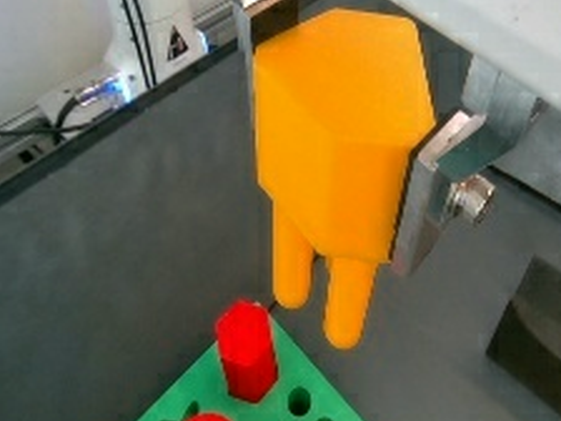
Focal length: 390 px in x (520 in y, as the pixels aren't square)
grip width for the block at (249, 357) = 4cm.
